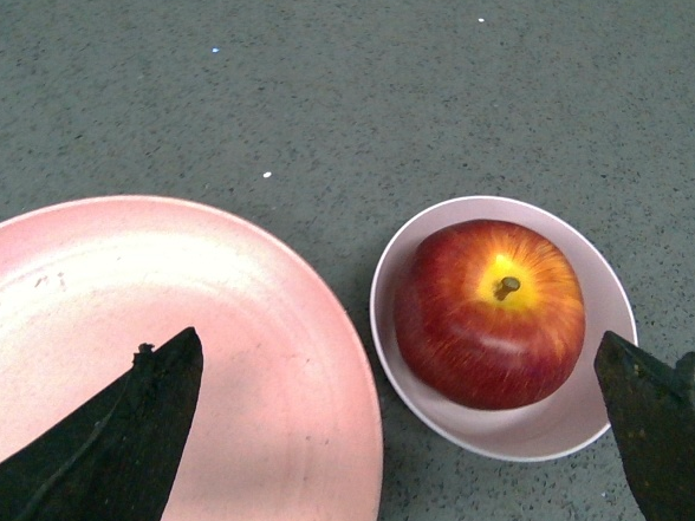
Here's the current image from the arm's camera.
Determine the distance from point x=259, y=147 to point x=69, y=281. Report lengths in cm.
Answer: 12.6 centimeters
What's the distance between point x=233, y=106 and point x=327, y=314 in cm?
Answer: 15.9 centimeters
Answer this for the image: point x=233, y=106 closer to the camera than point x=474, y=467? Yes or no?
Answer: no
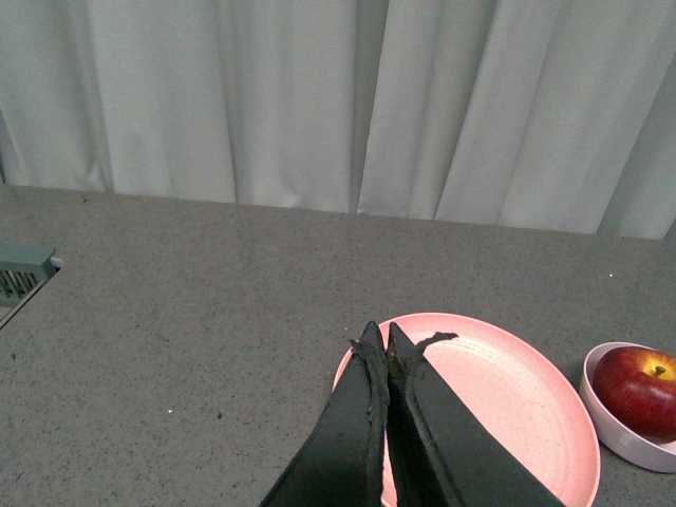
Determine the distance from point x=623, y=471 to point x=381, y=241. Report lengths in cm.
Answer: 38.2 centimeters
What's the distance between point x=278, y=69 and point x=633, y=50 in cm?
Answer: 45.5 centimeters
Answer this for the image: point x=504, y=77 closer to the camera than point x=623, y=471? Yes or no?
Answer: no
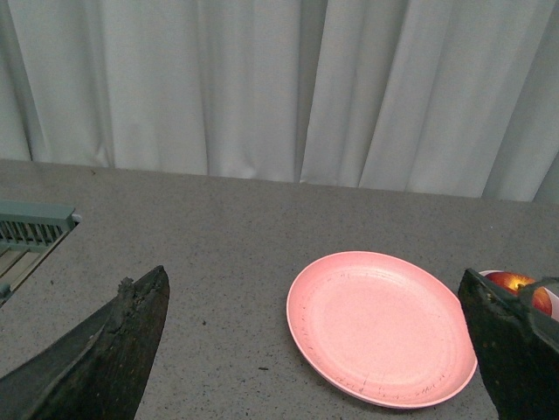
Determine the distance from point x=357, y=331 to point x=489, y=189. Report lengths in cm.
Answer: 52.9 centimeters
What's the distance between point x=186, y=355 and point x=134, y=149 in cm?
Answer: 49.8 centimeters
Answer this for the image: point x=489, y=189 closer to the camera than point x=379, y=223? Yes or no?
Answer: no
